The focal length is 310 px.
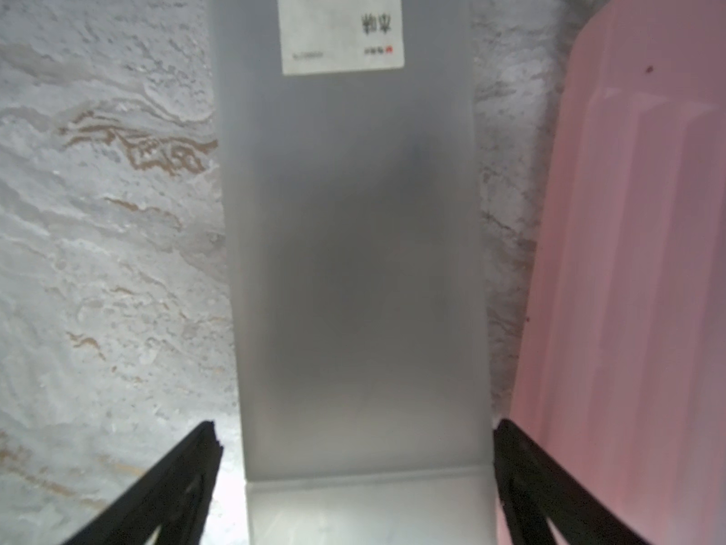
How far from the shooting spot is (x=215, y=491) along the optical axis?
0.351ft

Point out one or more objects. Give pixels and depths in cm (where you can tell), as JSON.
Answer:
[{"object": "frosted grey case", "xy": [350, 259]}, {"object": "translucent pink case", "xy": [666, 284], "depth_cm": 9.7}, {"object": "white label", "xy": [344, 35], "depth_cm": 8.6}]

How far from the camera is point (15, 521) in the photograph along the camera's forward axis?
107 mm

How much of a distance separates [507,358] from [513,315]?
14 millimetres

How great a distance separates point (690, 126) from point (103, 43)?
0.619ft

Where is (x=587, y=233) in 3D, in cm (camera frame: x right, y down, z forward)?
(7.2, -1.2, 9.8)

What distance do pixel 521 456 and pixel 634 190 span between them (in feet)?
0.269

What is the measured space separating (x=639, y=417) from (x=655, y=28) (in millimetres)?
113

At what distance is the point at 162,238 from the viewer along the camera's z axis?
0.103 meters

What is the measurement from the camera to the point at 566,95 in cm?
10.2

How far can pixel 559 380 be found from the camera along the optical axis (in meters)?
0.103

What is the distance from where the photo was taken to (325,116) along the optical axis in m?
0.091

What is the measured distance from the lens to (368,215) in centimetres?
9.6

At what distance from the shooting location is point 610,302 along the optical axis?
9.8 centimetres

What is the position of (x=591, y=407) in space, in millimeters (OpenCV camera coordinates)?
(75, 41, 101)
